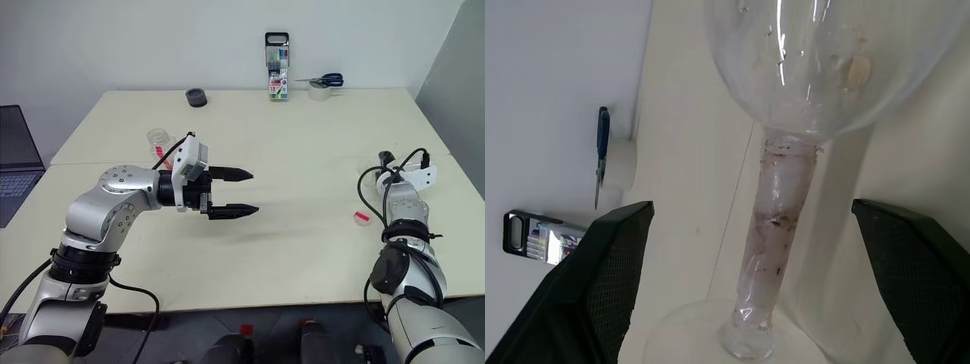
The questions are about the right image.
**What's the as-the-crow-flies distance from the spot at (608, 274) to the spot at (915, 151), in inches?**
3.6in.

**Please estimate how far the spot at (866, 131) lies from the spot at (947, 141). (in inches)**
1.0in.

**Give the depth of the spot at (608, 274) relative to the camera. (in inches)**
2.5in.

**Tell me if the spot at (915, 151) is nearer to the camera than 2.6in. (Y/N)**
N.

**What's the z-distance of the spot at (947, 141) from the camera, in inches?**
3.1in.

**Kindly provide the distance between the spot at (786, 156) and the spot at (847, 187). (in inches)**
1.5in.

